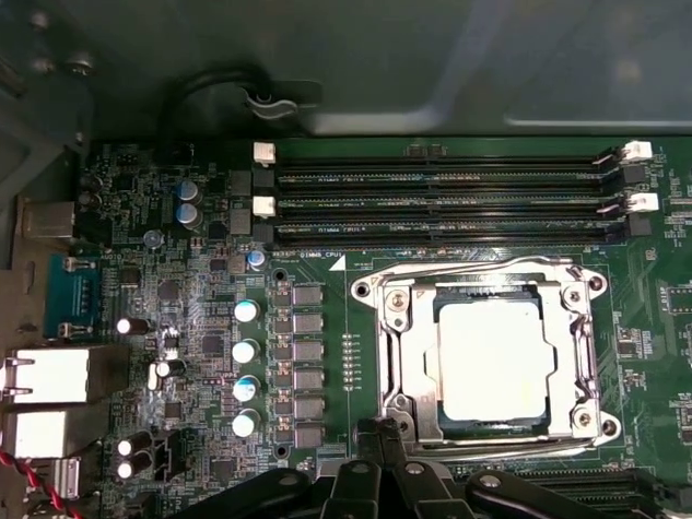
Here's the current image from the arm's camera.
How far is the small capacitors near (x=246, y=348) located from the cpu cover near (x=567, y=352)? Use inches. 4.7 inches
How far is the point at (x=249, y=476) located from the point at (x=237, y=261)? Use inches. 3.2 inches
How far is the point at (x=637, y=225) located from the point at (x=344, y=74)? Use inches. 4.7 inches
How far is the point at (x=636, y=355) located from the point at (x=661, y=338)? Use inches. 0.5 inches
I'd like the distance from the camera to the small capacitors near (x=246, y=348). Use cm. 15.7 centimetres
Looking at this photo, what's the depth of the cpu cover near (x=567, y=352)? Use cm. 16.3 centimetres
